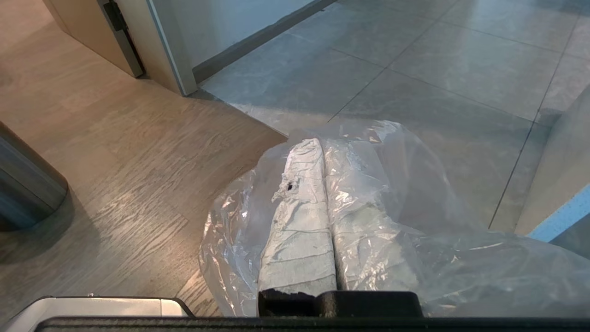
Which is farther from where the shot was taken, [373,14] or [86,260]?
[373,14]

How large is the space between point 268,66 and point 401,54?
66.0 cm

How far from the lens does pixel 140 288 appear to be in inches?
30.07

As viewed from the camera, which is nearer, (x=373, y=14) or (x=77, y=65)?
(x=77, y=65)

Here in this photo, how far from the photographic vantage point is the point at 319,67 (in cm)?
138.6

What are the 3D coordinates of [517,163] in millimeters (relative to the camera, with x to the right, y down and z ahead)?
(757, -18, 993)

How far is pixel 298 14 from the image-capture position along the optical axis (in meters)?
1.651

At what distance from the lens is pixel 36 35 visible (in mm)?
1657

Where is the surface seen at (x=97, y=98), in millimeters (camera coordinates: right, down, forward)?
(-852, -306, 1270)

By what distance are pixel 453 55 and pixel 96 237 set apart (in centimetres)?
165.4

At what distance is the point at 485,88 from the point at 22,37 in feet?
7.914

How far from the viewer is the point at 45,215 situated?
893mm

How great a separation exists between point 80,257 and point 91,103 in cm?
73.4

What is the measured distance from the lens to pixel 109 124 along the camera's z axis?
1164 mm

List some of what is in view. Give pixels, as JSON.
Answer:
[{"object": "trash bag", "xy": [414, 208]}]

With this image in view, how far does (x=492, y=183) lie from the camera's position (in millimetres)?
945

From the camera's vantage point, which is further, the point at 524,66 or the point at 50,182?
the point at 524,66

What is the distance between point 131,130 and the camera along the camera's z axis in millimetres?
1138
